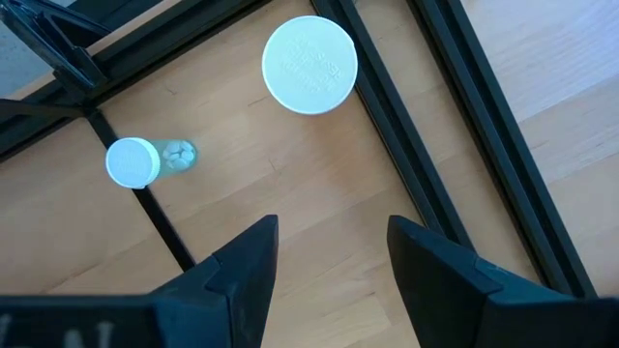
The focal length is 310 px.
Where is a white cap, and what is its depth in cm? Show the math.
Location: (310, 64)
Endpoints: (262, 65), (357, 65)
Size in pixels = 357 − 262 = 95 px
Physical size ≈ 4.4 cm
Distance = focal length × physical size / size in pixels = 310 × 4.4 / 95 = 14.4 cm
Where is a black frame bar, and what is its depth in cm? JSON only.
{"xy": [443, 22], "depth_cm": 18.5}
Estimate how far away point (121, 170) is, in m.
0.166
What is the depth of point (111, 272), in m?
0.239
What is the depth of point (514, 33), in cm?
19.6
